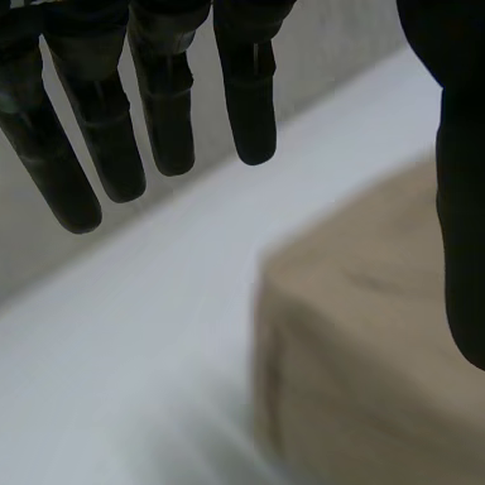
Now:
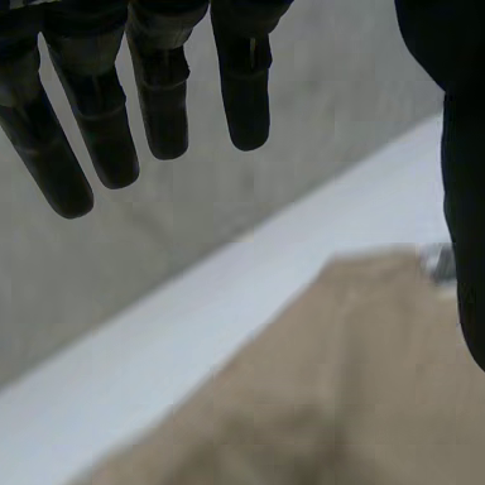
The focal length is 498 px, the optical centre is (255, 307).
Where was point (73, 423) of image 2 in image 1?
[65, 347]
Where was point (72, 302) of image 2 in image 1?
[54, 228]
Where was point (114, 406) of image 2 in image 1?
[107, 328]
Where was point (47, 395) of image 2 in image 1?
[34, 322]
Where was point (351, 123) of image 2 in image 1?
[343, 36]
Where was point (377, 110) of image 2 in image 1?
[370, 23]
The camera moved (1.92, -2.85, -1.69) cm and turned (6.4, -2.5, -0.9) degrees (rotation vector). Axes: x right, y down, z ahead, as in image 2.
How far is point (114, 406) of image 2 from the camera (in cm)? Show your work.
Match in image 1: (107, 328)
Lens distortion: small
Corrected for the turn = (107, 328) rotated by (-6.4, 2.5, 0.9) degrees = (128, 381)
Disparity in y = 381 - 406 = -25 px
Pixels from centre = 381 - 307 = 74 px
Depth = (focal length * move down - pixels from centre * move ahead) / disparity = (498 * (-2.85) - 74 * (-1.69)) / (-25) = (-1419.3 - (-125.06)) / (-25) = -1294.24 / (-25) = 51.8 cm
